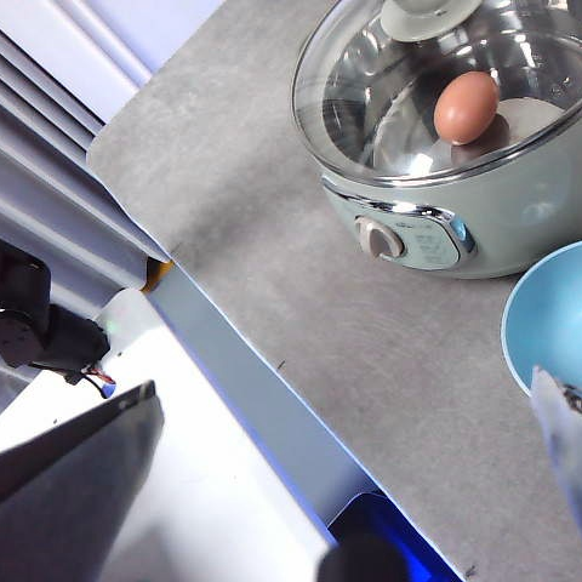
> How far ahead of the fingertips is the egg, measured along the gripper's pointing direction? [cm] Number only.
30.1
> in gripper frame, up/down to the egg? [cm] Number only. Positive means down.
-5.1
> Which direction, left or right, aligns the end effector with the egg?
right
